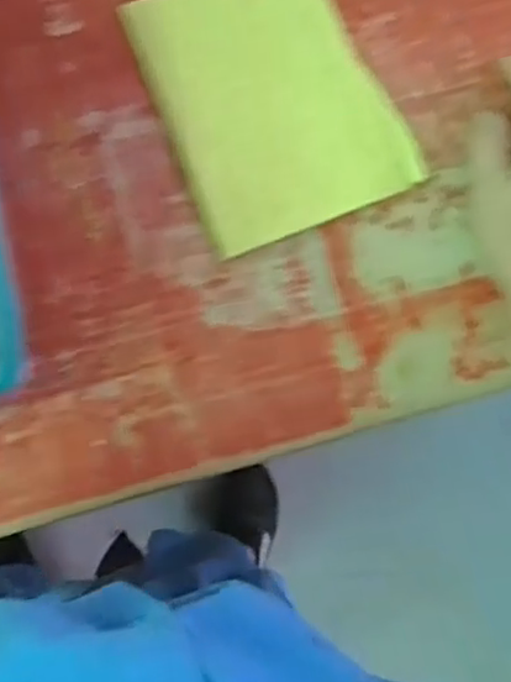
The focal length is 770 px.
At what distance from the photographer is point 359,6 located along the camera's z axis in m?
0.463

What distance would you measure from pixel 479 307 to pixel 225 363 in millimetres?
145

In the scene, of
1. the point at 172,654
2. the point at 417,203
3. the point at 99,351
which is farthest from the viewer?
the point at 417,203

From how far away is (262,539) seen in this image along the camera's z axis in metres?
1.247

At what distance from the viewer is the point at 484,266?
1.446ft

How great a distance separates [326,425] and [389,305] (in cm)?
7.7

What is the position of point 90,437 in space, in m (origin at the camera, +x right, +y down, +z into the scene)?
(-0.089, 0.052, 0.408)

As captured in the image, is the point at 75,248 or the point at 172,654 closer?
the point at 172,654

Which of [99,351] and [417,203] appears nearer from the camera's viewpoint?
[99,351]

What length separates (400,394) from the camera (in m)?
0.442

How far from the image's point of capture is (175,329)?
425 millimetres

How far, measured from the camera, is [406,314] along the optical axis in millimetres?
457

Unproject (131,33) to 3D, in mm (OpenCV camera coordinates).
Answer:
(-72, -177, 434)

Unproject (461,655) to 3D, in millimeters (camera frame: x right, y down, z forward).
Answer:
(306, 476, 1230)

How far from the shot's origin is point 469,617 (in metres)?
1.226

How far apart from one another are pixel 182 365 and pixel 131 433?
4.7 centimetres

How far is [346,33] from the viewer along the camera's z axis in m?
0.458

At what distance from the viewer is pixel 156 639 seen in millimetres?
246

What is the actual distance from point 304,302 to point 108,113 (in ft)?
0.510

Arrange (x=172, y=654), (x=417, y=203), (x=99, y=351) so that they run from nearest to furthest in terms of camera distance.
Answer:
(x=172, y=654) → (x=99, y=351) → (x=417, y=203)

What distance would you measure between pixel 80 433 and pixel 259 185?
0.556 ft

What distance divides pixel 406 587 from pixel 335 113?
994mm
